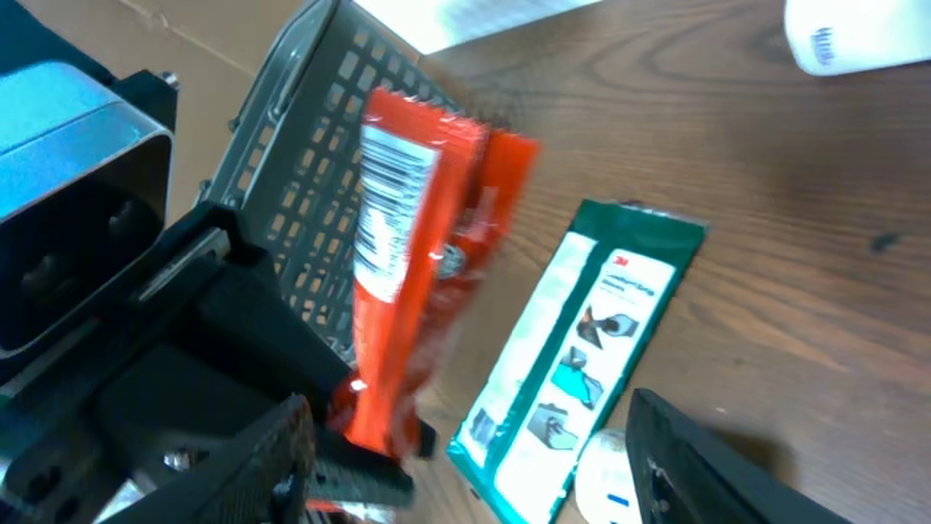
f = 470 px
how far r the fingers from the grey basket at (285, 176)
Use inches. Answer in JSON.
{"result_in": 16.1}

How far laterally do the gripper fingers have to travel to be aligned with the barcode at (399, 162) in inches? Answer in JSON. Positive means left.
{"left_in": 0.5}

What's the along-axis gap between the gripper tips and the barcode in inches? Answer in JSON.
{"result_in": 0.8}

